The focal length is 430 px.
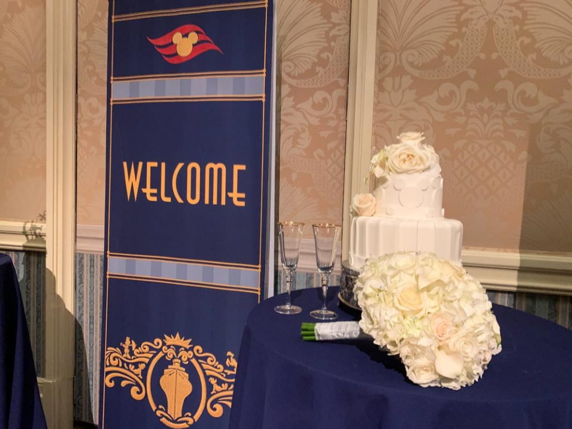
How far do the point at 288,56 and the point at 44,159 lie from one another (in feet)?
4.56

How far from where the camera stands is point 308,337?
0.94 m

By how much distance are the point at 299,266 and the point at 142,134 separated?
2.94 ft

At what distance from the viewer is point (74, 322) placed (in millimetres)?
2242

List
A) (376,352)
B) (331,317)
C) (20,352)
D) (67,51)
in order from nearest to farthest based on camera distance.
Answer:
(376,352), (331,317), (20,352), (67,51)

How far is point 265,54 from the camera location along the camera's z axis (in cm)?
170

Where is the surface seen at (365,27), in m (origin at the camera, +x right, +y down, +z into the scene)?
(0.32, -0.76, 1.76)

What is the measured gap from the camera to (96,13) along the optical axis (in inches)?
83.6

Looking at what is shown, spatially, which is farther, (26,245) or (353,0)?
(26,245)

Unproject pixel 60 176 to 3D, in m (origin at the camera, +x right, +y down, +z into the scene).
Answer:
(-1.13, -0.19, 2.17)

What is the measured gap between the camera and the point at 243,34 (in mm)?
1726

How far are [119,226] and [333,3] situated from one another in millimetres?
1343

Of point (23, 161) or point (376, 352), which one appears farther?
point (23, 161)

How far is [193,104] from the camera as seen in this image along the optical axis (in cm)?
180

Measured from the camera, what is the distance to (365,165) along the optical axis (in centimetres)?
178

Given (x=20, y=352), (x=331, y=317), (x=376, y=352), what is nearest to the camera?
(x=376, y=352)

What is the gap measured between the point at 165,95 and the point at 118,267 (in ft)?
2.58

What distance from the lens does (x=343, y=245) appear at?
5.98ft

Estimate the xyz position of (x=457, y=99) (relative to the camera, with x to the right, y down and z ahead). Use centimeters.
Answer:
(69, -46, 173)

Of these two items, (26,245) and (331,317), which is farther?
(26,245)

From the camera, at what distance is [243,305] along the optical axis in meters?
1.75

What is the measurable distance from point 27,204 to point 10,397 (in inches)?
43.6

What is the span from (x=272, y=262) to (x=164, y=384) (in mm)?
714
